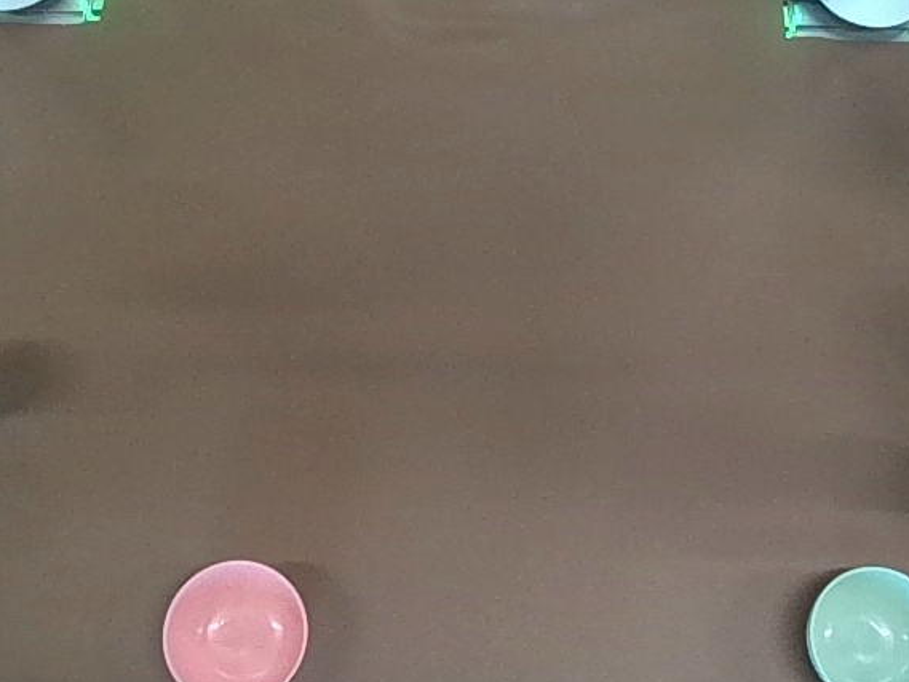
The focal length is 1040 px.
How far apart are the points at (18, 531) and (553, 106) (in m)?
0.748
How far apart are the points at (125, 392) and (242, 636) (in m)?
0.288
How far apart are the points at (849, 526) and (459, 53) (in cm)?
67.7
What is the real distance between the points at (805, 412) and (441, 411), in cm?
38.2
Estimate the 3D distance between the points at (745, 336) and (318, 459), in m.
0.474
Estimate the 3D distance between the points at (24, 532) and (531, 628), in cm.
51.7
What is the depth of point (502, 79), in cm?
121.2
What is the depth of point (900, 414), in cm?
108.9
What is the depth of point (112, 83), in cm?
122.0
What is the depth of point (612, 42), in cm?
123.8
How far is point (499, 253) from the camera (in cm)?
115.6
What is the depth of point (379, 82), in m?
1.213
